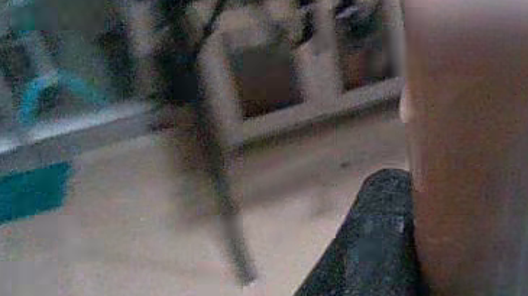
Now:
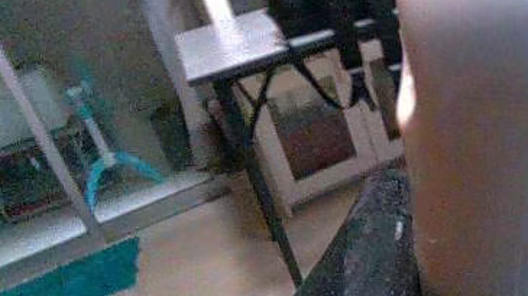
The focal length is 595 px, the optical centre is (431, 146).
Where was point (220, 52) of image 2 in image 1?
out of view
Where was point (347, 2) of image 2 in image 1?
out of view
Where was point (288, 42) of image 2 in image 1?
out of view
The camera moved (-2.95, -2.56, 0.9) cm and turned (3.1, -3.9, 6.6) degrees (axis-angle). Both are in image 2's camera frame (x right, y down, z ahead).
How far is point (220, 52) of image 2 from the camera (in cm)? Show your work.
Same point in image 1: out of view, so can't triangulate
Estimated depth ≈ 109.1 cm
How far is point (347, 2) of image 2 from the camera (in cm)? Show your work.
Same point in image 1: out of view, so can't triangulate
Estimated depth ≈ 93.5 cm
